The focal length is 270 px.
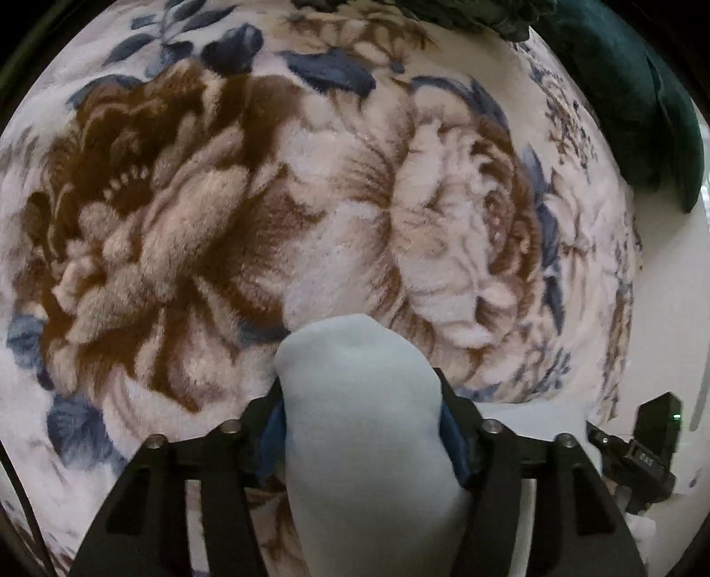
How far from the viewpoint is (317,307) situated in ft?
0.354

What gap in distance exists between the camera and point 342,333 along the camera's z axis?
0.109 m

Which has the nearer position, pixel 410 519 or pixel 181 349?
pixel 410 519

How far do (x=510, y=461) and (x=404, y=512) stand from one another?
38mm

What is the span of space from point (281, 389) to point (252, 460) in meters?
0.036

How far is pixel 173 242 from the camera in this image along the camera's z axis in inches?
3.28

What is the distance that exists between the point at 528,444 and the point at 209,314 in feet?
0.428

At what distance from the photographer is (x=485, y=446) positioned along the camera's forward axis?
6.9cm

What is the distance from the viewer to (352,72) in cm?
10.6

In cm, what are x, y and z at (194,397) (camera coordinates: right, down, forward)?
(-6.6, 4.0, 9.0)

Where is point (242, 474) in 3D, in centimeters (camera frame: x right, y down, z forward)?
(-3.2, 5.1, 6.0)

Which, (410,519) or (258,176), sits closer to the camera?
(410,519)

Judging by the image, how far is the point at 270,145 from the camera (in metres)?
0.096

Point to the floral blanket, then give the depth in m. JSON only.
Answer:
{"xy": [222, 200], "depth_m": 0.090}

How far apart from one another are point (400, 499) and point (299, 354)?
67mm

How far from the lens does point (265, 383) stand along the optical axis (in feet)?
0.334

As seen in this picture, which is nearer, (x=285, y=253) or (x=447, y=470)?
(x=447, y=470)

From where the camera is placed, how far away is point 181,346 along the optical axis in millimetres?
89
